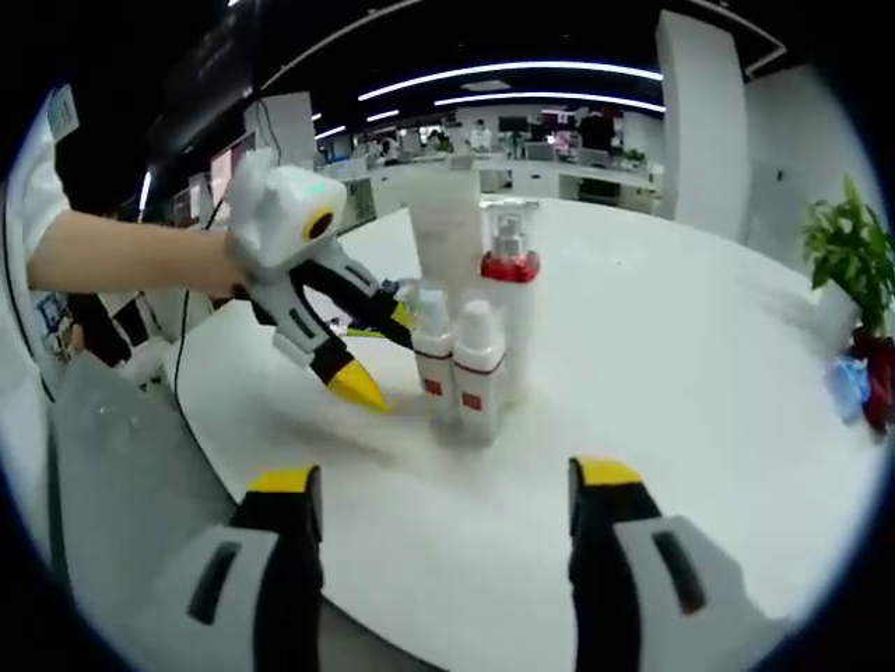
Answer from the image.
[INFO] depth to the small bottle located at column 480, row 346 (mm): 169
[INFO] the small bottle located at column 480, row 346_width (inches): 1.1
